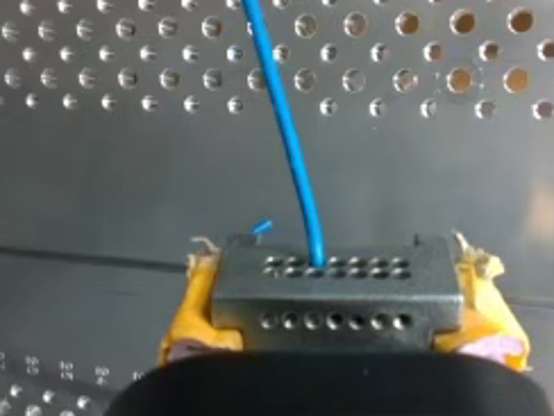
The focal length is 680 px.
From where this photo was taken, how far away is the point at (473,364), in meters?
roughly 0.087 meters
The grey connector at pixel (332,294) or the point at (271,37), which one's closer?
the grey connector at pixel (332,294)
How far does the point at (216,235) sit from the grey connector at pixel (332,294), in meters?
roughly 0.184 meters
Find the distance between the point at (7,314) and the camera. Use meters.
roughly 0.346 meters
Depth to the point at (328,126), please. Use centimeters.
roughly 27.9 centimeters
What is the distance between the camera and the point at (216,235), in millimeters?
roughly 297 millimeters
